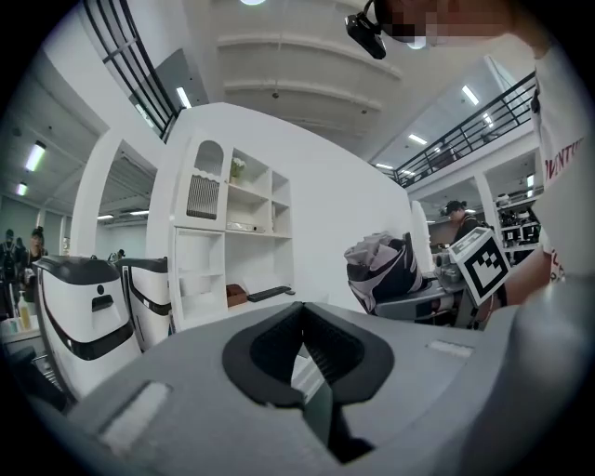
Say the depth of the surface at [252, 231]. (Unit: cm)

100.1 cm

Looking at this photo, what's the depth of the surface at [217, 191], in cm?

78.2 cm

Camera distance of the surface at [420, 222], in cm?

121.6 cm

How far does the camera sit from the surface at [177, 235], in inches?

23.0 in

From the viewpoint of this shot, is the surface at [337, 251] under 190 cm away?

yes

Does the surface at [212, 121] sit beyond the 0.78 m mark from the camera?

yes

